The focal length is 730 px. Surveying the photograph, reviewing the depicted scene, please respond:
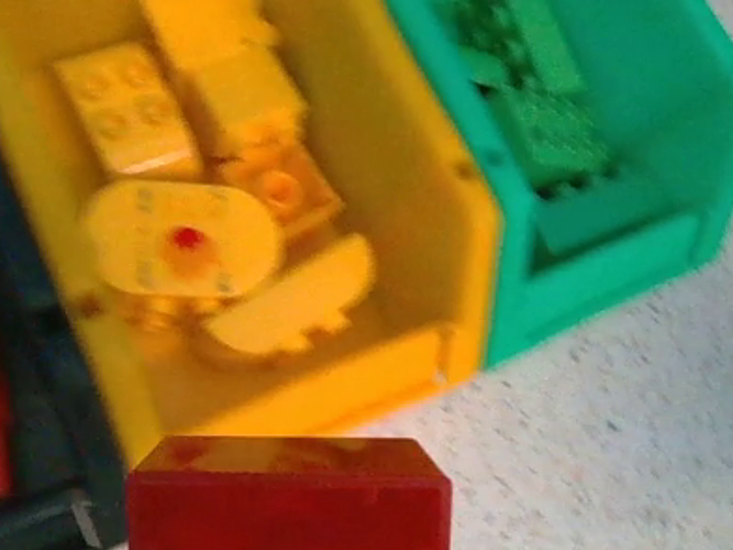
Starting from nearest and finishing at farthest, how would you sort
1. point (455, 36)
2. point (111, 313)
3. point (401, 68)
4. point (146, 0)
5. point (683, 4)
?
point (111, 313)
point (401, 68)
point (146, 0)
point (683, 4)
point (455, 36)

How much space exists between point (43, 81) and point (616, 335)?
0.246 meters

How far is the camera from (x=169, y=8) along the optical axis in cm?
25.2

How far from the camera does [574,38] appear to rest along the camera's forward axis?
1.036 ft

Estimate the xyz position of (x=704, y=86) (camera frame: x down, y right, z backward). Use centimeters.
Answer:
(-6.6, 11.8, -27.8)

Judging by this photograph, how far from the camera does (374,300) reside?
0.885 feet

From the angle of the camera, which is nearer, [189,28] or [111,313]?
[111,313]

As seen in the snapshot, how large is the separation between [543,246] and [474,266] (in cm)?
6.6

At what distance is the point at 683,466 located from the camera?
1.011 ft

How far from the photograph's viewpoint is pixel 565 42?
315mm

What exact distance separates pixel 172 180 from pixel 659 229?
0.178m

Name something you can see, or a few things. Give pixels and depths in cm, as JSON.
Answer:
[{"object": "green container", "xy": [616, 260], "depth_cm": 27.5}, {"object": "yellow container", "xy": [298, 386], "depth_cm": 21.4}]

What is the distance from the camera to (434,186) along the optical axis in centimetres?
22.1

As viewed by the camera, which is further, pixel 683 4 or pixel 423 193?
pixel 683 4

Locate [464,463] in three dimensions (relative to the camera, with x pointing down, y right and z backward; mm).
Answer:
(71, 36, -275)

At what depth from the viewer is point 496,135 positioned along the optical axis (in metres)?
0.225

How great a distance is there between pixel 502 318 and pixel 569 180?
8.3cm

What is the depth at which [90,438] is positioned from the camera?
16.8 centimetres
